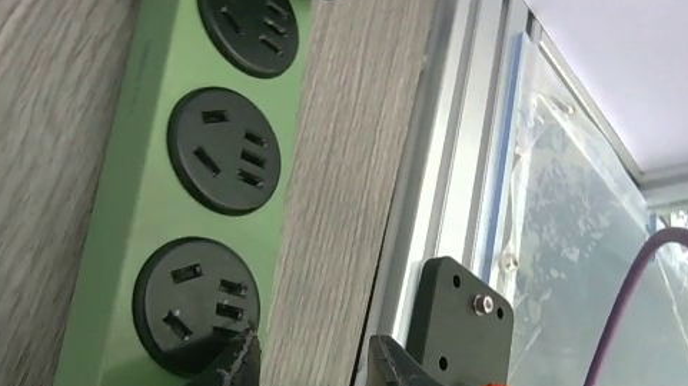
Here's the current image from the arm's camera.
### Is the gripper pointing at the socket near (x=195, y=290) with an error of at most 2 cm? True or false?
False.

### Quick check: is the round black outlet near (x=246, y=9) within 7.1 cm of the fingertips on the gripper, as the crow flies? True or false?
False.

